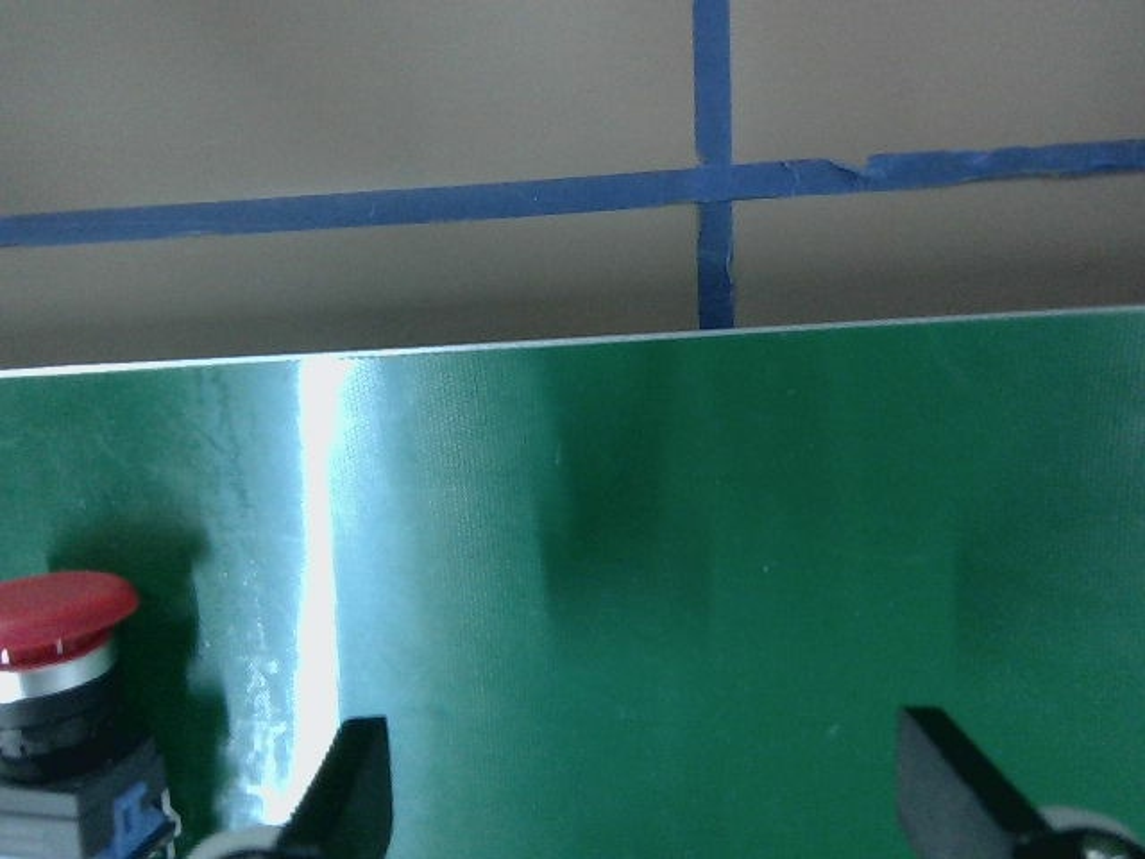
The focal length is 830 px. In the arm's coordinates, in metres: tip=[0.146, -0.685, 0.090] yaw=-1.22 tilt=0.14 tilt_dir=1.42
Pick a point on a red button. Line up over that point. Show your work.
Red button: at (58, 616)
Spot straight below the gripper: (642, 690)
Offset right in the picture ~ -0.121 m
Offset up in the picture ~ 0.020 m
Picture right, in the arm's axes = (cos(yaw), sin(yaw)) = (cos(-1.22), sin(-1.22)) = (0.344, -0.939)
Picture up, in the arm's axes = (-sin(yaw), cos(yaw)) = (0.939, 0.344)
Move = offset right * picture right + offset up * picture up = -0.121 * (0.344, -0.939) + 0.020 * (0.939, 0.344) = (-0.023, 0.120) m
Goal = tip + move = (0.146, -0.685) + (-0.023, 0.120) = (0.123, -0.565) m
Length of the move = sqrt((-0.023)**2 + 0.120**2) = 0.122 m
Already lined up (within 0.02 m)? 0.122 >= 0.02, so no
